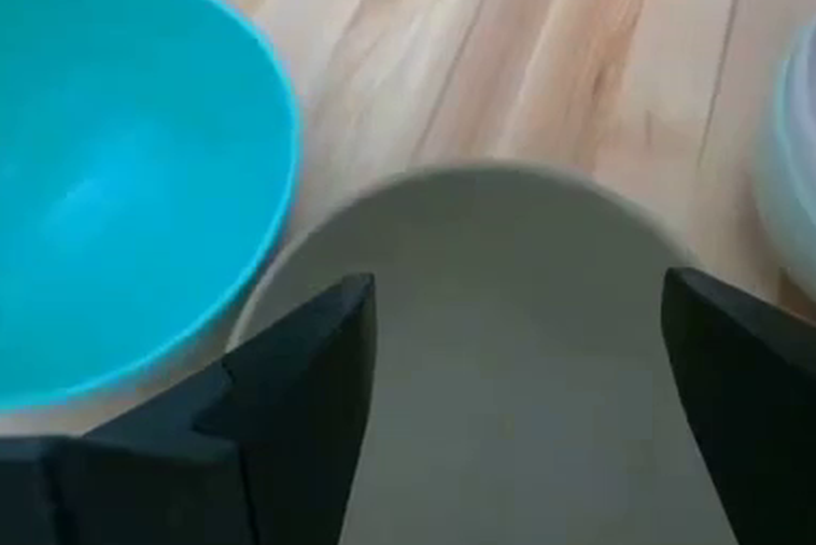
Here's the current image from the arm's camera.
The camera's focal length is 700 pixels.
Prompt: how far to the grey-taupe bowl at x=489, y=326 from the fingertips
A: 15.2 cm
B: 31.0 cm
Response: A

Prompt: The gripper must shift which way to line up with the turquoise bowl at x=26, y=184, left or right?
A: left
B: right
Response: A

Prompt: Along the line the hand is pointing, how far ahead of the fingertips does the turquoise bowl at x=26, y=184 lie?
A: 5.2 cm
B: 24.8 cm
C: 14.7 cm
D: 8.8 cm
Response: C

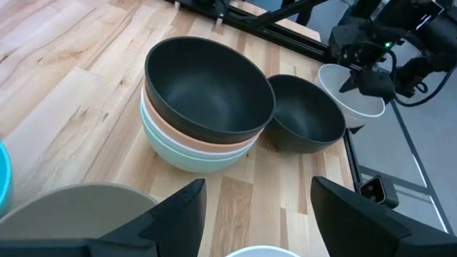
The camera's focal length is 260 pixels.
Prompt: how far to the grey-taupe bowl at x=66, y=209 from the fingertips
A: 27.6 cm
B: 19.4 cm
Response: B

Prompt: The gripper must shift which way to line up with the single black bowl at x=302, y=114, left or right?
A: right
B: left
Response: A

Prompt: Along the line the hand is pointing, how far ahead of the fingertips does the single black bowl at x=302, y=114 lie?
A: 13.9 cm
B: 36.6 cm
C: 22.6 cm
D: 59.3 cm
Response: B

